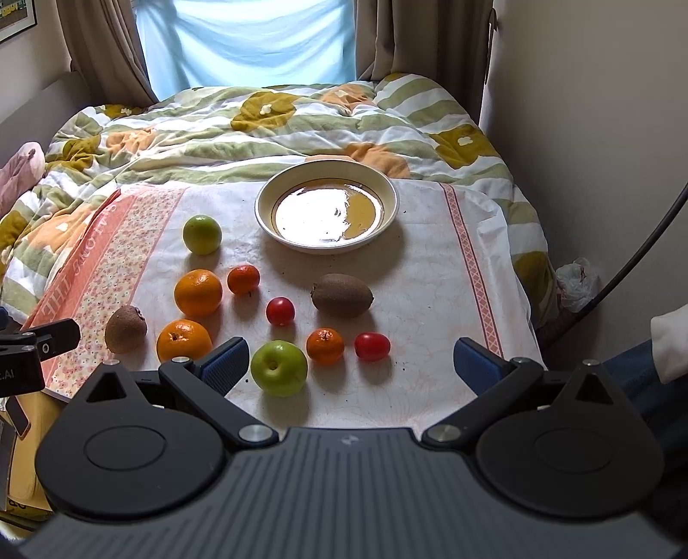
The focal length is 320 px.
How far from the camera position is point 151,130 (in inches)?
40.01

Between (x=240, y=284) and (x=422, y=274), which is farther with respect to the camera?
(x=422, y=274)

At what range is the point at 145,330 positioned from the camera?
31.8cm

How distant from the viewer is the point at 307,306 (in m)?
0.364

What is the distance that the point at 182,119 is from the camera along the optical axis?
105.4cm

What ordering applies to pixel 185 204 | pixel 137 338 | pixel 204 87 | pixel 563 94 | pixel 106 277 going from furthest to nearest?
pixel 204 87
pixel 563 94
pixel 185 204
pixel 106 277
pixel 137 338

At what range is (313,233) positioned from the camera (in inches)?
16.88

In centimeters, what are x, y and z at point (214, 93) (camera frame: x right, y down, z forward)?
(-57.1, -74.1, 114.3)

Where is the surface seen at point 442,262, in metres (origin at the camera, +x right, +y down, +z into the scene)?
(0.123, -0.005, 0.403)

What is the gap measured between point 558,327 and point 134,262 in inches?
36.82

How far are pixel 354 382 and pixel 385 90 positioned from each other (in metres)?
1.204

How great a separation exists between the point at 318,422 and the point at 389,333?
12.2 centimetres

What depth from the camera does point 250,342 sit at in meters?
0.332

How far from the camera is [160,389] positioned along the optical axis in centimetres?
7.7

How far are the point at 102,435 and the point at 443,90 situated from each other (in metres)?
1.292

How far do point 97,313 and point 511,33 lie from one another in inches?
60.27

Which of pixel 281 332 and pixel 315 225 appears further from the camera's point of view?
pixel 315 225

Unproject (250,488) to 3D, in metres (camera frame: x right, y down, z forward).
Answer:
(-0.016, 0.036, 0.041)

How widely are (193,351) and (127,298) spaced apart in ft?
0.585

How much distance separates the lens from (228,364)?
0.111 metres

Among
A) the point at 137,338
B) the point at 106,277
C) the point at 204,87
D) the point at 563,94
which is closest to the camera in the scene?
the point at 137,338

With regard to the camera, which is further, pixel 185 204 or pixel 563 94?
pixel 563 94

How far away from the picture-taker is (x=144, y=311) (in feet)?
1.160
